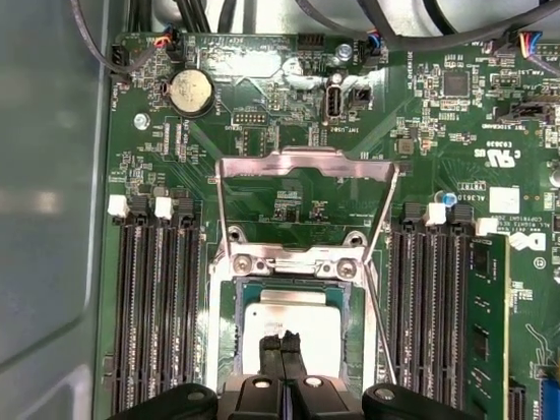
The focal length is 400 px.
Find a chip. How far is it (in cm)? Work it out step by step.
Pixel: (456, 79)
Edges: (455, 71), (455, 97)
Span in pixels = 97 − 71 = 26 px
Actual span ≈ 1.2 cm
Depth = focal length × actual span / span in pixels = 400 × 1.2 / 26 = 18.5 cm
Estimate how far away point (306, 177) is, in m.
0.186
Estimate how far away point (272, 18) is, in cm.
20.5
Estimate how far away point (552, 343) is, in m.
0.177
